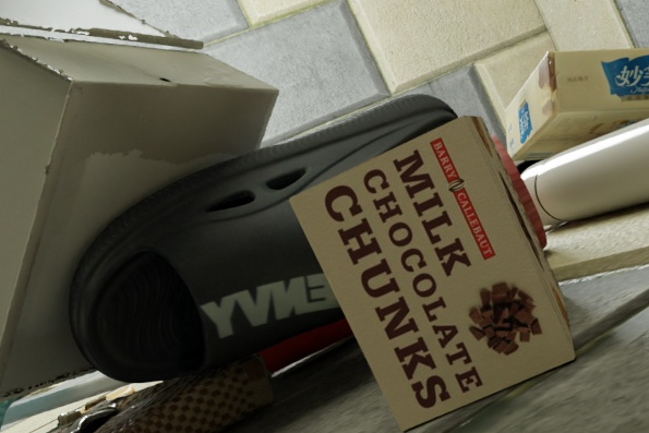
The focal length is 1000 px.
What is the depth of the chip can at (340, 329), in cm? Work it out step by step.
Edge pixels: (272, 374), (510, 156)
True span across the line of sight: about 21.9 cm
Apparent span = sqrt((510 - 272)^2 + (374 - 156)^2) = 323 px
Distance = focal length * true span / apparent span = 1000 * 21.9 / 323 = 67.8 cm
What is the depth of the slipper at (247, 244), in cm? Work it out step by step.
Edge pixels: (80, 261), (457, 117)
True span across the line of sight: about 21.7 cm
Apparent span = sqrt((457 - 80)^2 + (261 - 117)^2) = 404 px
Distance = focal length * true span / apparent span = 1000 * 21.7 / 404 = 53.7 cm
